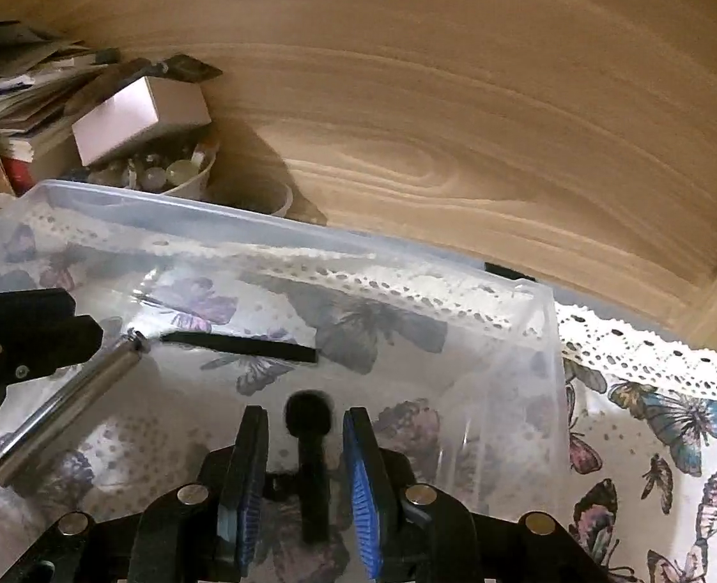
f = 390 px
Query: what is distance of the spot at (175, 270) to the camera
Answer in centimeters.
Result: Approximately 22.0 centimeters.
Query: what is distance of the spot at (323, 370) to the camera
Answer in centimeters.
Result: Approximately 19.0 centimeters.
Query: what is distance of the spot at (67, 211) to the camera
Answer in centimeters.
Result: Approximately 17.4 centimeters.
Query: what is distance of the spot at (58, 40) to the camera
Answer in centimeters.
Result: Approximately 20.7 centimeters.
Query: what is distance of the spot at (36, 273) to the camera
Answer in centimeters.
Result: Approximately 19.7 centimeters.
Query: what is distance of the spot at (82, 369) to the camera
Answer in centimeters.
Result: Approximately 16.0 centimeters.
